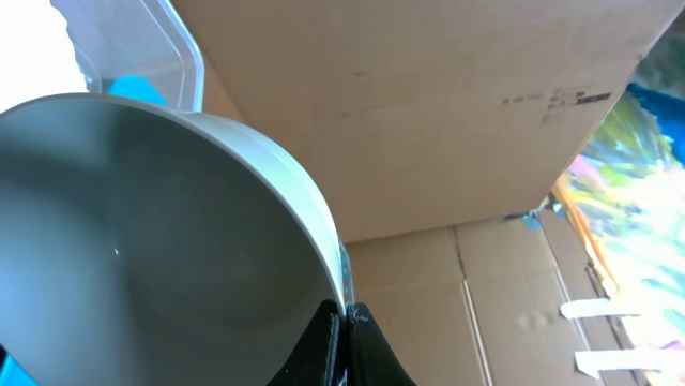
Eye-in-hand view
Which has the larger depth value, pixel x=390, y=35 or pixel x=130, y=196? pixel x=390, y=35
So how far away from us is pixel x=274, y=101 in this picture? Roughly is fine. approximately 65 centimetres
Work out which of pixel x=35, y=263 and pixel x=565, y=231 is closer to the camera. pixel x=35, y=263
